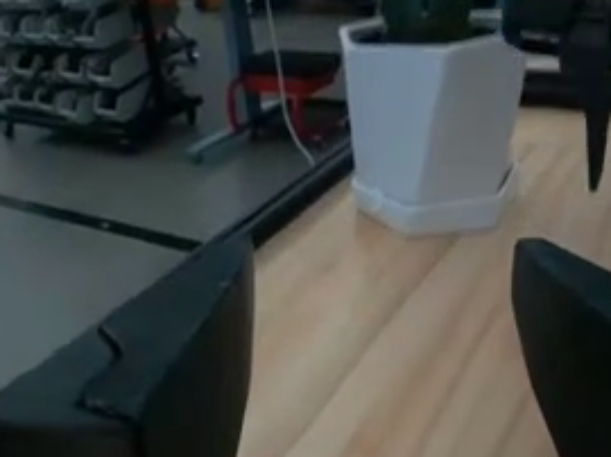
Prompt: Exceeds 200 millimeters in width: the white pot?
Response: No

Prompt: distance from camera to the white pot? Reply in plain English.
Response: That's 487 millimeters.

